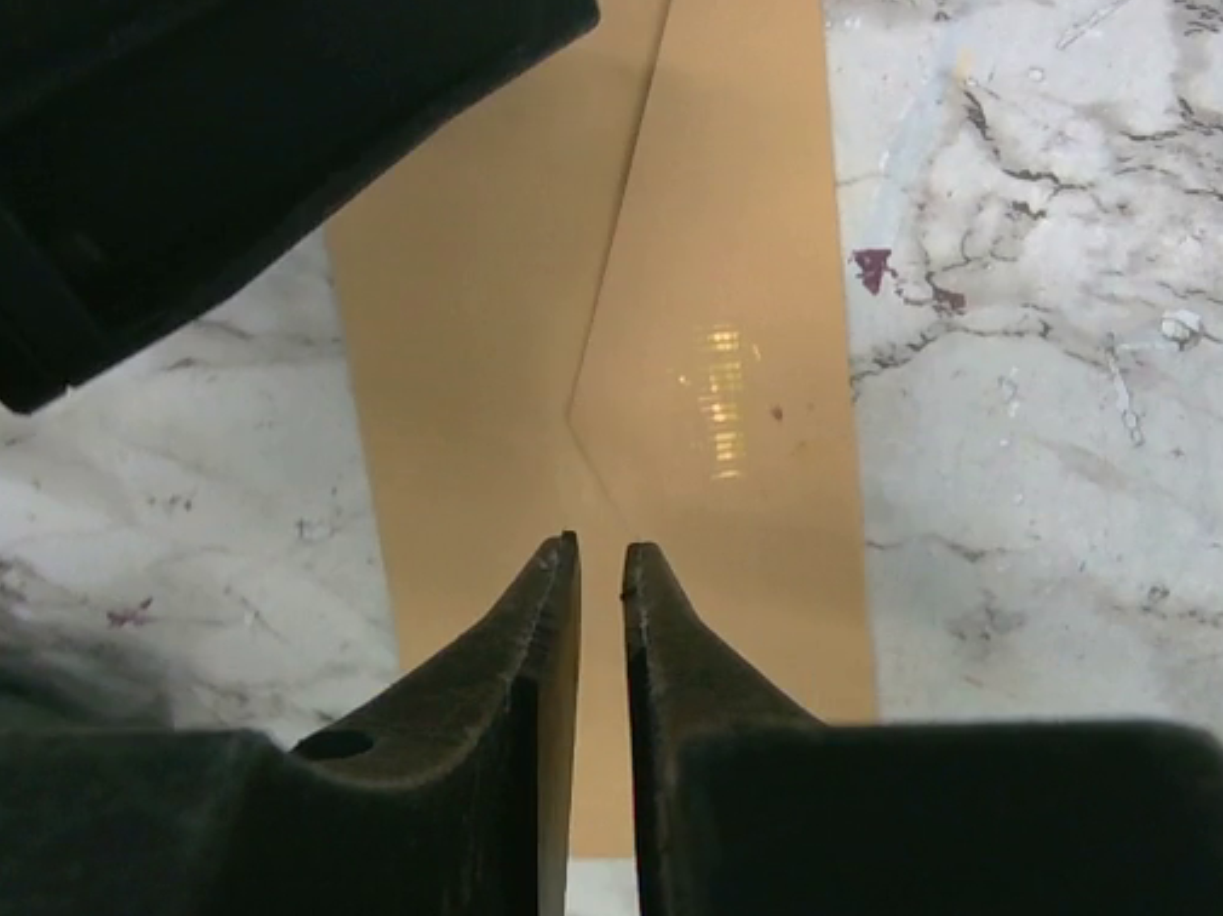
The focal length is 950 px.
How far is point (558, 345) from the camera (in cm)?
20.5
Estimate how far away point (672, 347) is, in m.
0.203
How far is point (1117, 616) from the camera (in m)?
0.203
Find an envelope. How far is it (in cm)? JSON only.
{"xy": [592, 284], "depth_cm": 20.2}
